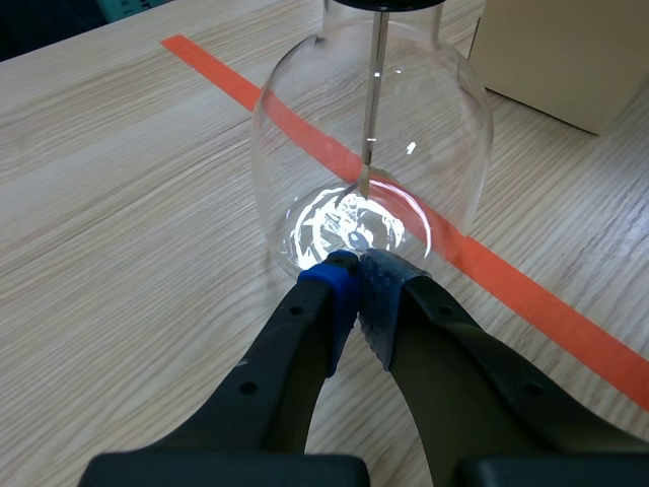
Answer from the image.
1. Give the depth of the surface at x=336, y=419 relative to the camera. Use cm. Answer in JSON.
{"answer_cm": 15.1}
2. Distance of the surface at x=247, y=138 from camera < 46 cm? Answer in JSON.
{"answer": true}
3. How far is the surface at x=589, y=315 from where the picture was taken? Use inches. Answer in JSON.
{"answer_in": 6.8}
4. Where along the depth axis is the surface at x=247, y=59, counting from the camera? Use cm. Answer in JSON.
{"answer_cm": 30.2}
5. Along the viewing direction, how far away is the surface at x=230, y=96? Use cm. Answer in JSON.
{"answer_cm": 27.3}
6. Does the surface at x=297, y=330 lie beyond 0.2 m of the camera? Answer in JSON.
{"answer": false}
